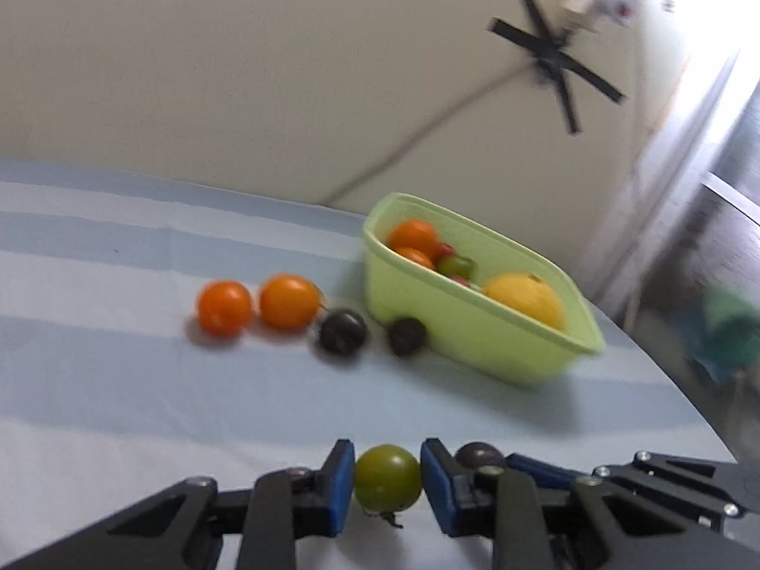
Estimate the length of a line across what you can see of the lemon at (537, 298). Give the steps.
Physical size ≈ 5.4 cm
Edge pixels: (494, 278), (564, 311)
Apparent size = √((564 − 494)² + (311 − 278)²) = 77 px
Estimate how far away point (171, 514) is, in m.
0.084
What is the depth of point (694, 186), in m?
0.530
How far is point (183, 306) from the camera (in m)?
0.225
